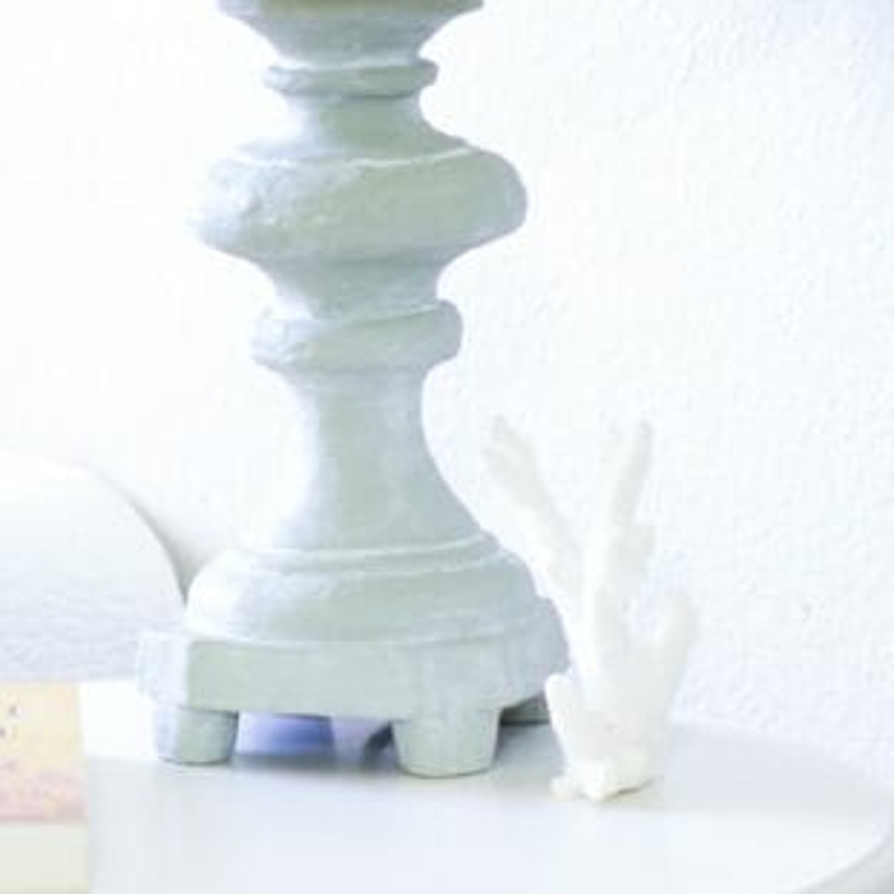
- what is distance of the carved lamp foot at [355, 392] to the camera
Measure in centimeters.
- I'd say 217.8 centimeters.
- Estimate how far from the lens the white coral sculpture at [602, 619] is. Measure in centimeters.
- I'd estimate 212.9 centimeters.
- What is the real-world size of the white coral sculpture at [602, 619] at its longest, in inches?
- I'd guess 5.6 inches.
